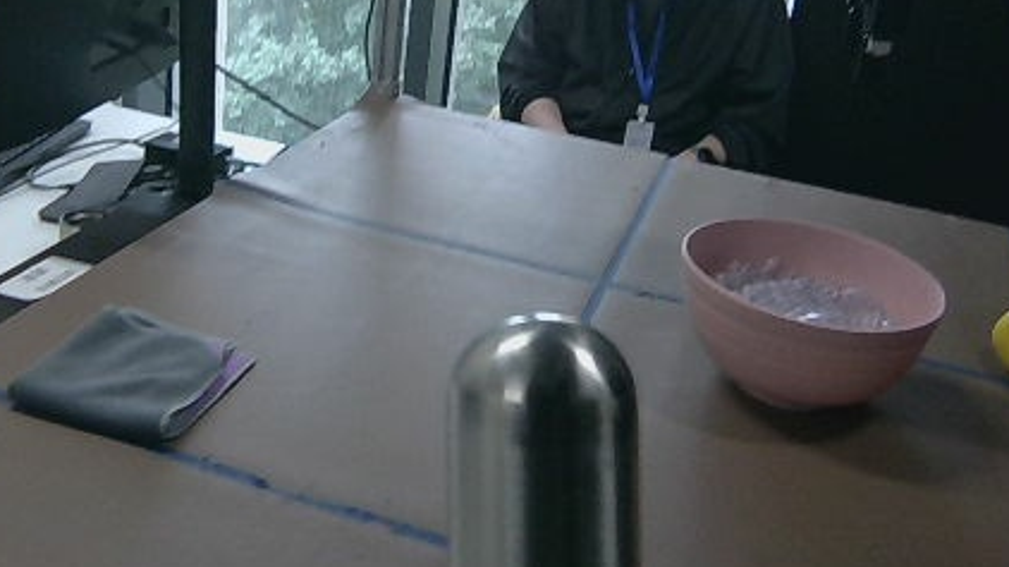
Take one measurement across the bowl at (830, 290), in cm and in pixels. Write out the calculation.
Real size ≈ 18.3 cm
Opposite edges: (692, 313), (943, 313)
Size in pixels = 943 - 692 = 251 px
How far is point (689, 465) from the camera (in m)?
0.761
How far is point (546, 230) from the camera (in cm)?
111.9
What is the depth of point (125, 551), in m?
0.621
